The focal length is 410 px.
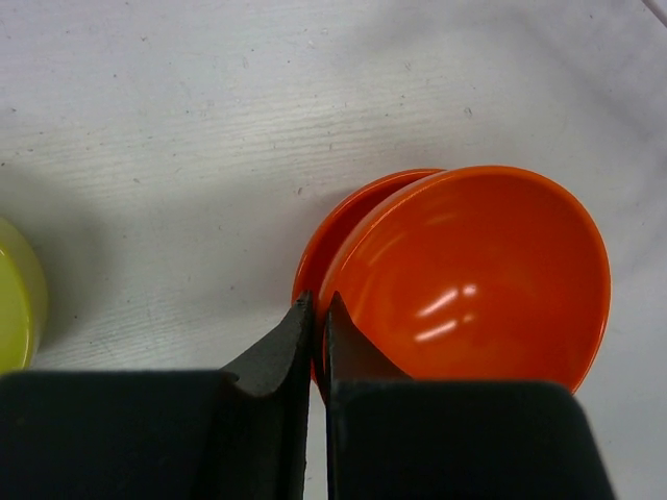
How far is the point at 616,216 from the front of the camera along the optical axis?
0.247 meters

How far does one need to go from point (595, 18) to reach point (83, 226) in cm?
28.7

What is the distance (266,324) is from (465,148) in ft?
0.464

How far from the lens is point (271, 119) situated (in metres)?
0.195

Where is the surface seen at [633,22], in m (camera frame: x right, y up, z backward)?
(0.165, 0.130, -0.227)

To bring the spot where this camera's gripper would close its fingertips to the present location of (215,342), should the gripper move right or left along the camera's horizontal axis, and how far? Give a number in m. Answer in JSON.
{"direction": "left", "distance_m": 0.056}

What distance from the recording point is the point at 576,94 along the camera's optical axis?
0.744ft

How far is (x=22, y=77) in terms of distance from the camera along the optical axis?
0.171 metres

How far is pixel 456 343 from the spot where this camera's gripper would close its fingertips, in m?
0.067

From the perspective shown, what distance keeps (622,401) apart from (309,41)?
0.301 m

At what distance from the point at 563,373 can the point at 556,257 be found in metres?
0.046

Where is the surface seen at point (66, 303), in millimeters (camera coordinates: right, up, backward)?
(-129, -24, -189)

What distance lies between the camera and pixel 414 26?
0.202 metres

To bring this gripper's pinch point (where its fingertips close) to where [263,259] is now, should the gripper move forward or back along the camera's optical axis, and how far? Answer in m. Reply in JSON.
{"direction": "forward", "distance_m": 0.057}

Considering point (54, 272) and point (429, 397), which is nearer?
point (429, 397)

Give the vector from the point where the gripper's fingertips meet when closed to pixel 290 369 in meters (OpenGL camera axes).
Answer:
(-0.002, 0.001, 0.066)

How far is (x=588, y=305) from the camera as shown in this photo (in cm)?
15.7

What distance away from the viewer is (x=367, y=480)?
0.029 metres

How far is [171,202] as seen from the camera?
19.2 cm

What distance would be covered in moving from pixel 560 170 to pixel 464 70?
0.081 metres

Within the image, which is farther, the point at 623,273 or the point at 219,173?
the point at 623,273

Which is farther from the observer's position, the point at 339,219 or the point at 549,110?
the point at 549,110

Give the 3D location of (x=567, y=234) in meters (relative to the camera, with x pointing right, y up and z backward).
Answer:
(0.086, 0.007, -0.153)

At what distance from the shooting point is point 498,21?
21.0cm

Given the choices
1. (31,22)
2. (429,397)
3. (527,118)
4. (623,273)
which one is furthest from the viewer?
(623,273)

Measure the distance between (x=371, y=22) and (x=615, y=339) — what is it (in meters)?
0.245

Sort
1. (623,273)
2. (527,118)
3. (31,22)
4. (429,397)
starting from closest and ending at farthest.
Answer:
1. (429,397)
2. (31,22)
3. (527,118)
4. (623,273)
